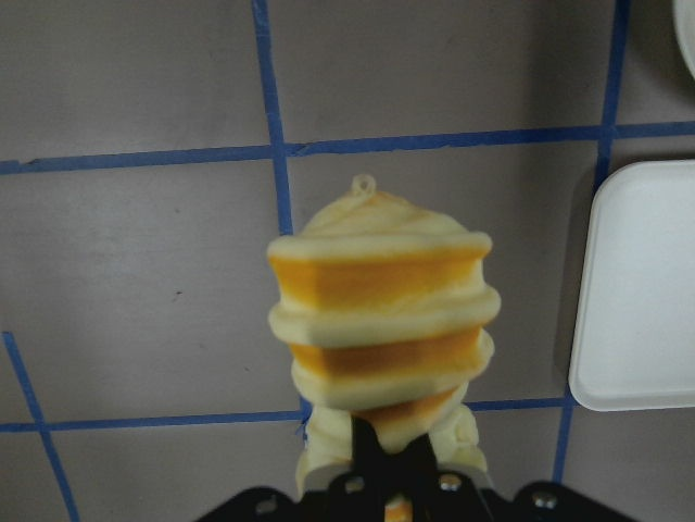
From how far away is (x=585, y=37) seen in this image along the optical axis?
336 mm

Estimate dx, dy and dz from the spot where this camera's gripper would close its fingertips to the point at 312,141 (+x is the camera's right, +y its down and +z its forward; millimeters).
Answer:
(-39, -145, 202)

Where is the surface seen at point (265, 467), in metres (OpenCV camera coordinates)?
(-0.080, 0.197, 0.486)

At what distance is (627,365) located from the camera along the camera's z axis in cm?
43.5

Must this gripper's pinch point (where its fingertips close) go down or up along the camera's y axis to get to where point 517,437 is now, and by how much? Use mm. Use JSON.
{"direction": "down", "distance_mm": 106}

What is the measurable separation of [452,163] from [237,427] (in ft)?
0.997

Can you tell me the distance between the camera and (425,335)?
0.401 ft

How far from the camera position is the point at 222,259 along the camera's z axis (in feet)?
1.310

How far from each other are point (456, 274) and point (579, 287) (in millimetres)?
323

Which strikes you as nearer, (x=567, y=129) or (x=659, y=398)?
(x=567, y=129)

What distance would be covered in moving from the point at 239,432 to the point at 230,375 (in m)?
0.063

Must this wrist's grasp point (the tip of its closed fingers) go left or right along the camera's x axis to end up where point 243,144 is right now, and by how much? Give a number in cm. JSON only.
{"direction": "left", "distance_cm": 8.8}

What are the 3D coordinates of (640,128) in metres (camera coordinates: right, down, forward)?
(0.208, -0.096, 0.359)

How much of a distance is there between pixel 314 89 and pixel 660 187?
0.264m

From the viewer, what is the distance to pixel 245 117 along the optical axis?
35.6 centimetres

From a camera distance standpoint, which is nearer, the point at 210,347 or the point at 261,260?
the point at 261,260

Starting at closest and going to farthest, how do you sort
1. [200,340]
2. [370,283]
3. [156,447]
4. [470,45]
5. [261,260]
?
1. [370,283]
2. [470,45]
3. [261,260]
4. [200,340]
5. [156,447]

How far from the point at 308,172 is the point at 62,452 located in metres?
0.361

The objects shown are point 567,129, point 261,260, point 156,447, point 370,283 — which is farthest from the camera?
point 156,447

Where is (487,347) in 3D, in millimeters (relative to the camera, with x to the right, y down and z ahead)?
(37, 22, 134)

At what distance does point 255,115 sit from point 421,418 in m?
0.282

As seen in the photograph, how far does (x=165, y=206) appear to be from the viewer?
0.381 m

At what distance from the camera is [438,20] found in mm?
331

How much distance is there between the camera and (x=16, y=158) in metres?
0.366

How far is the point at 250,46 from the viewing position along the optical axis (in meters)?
0.337

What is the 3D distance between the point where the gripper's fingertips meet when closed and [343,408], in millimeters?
44

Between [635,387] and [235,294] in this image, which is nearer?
[235,294]
